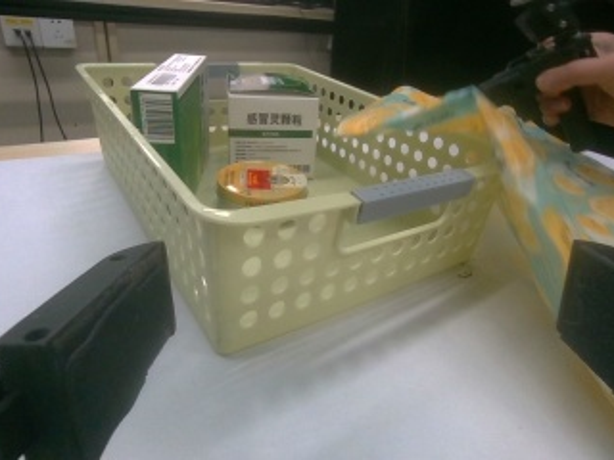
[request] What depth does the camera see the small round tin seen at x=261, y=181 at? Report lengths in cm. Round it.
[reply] Its depth is about 32 centimeters.
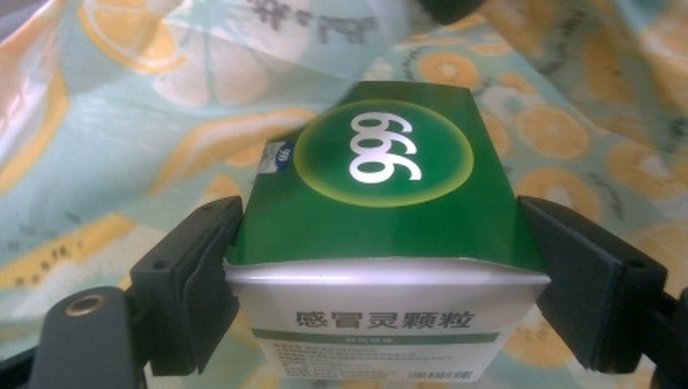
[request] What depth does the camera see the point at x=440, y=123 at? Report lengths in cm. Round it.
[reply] Its depth is about 10 centimeters.
